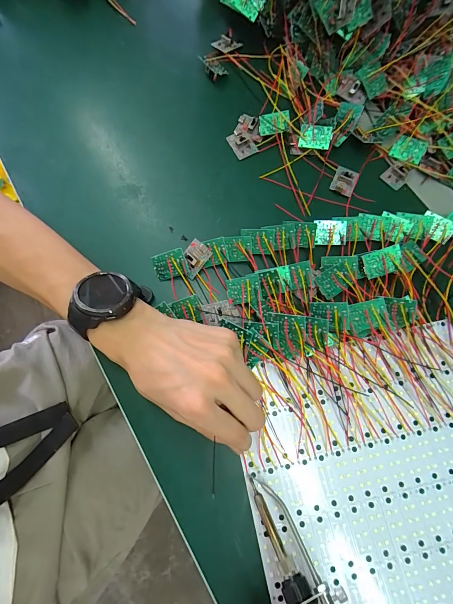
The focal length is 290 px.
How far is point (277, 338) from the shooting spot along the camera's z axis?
277 millimetres

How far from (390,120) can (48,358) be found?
544mm

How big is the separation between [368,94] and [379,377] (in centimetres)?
33.8

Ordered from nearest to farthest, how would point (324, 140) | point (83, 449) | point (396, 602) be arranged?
point (396, 602) → point (324, 140) → point (83, 449)

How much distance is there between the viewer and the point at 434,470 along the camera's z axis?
26.6 centimetres

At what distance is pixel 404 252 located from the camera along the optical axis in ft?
1.013

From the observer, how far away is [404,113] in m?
0.355

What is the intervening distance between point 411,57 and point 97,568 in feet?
2.566

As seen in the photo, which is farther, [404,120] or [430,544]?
[404,120]

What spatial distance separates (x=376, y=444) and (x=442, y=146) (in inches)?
13.36

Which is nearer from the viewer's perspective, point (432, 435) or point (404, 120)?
point (432, 435)

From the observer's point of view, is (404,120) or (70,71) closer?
(404,120)

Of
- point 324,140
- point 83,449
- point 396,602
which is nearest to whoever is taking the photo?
point 396,602

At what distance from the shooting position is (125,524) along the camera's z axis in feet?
1.320

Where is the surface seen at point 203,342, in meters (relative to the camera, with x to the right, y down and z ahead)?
(-0.019, 0.032, 0.233)

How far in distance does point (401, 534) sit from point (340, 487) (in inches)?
2.40

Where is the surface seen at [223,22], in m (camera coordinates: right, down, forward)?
(-0.004, -0.379, 0.397)

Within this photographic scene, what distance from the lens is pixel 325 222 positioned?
1.034 feet

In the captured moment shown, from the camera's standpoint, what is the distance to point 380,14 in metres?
0.333

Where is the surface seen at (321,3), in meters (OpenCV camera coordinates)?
(0.107, -0.336, 0.329)

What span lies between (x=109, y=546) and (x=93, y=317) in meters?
0.366

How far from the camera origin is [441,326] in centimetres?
30.2

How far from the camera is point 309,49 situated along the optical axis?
0.382m
